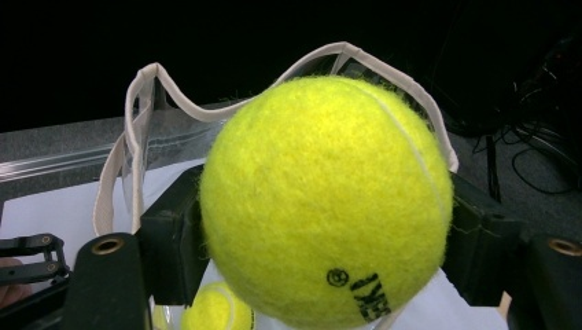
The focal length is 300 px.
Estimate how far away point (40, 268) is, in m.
0.214
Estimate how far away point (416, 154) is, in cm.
6.3
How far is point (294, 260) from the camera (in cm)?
6.3
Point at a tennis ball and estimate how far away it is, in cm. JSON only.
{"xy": [326, 186], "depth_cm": 5.9}
